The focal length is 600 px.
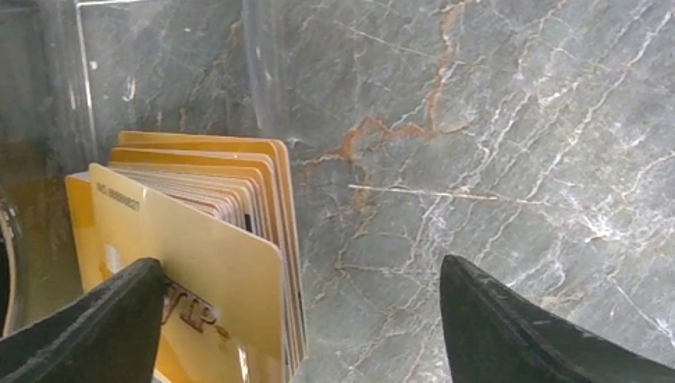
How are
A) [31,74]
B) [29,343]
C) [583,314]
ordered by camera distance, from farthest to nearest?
1. [583,314]
2. [31,74]
3. [29,343]

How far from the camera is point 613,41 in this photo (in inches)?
7.10

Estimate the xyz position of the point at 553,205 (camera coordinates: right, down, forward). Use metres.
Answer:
(0.067, 0.004, 0.191)

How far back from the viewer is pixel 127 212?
6.13 inches

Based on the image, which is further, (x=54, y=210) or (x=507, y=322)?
(x=54, y=210)

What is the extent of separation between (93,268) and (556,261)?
0.145m

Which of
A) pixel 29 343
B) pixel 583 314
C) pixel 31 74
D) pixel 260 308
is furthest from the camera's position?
pixel 583 314

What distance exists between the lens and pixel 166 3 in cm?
18.7

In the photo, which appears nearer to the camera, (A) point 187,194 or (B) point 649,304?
(A) point 187,194

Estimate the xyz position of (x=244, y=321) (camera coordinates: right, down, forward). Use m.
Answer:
(-0.021, 0.028, 0.130)

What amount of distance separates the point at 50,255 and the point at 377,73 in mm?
114

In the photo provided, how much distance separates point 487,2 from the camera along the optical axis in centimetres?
18.1

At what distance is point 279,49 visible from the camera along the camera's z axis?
188mm

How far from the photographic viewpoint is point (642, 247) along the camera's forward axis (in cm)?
19.2

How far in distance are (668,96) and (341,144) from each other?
0.098 metres

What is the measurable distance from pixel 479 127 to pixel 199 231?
0.097 metres

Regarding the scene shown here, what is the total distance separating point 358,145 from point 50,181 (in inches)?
3.79

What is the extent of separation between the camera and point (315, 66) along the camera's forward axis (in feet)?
0.617

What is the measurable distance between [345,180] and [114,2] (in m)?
0.093

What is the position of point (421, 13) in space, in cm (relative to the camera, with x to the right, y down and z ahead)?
(2.5, -5.4, 18.3)

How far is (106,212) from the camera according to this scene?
6.48 inches

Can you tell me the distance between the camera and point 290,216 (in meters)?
0.144

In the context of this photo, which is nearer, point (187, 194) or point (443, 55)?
point (187, 194)
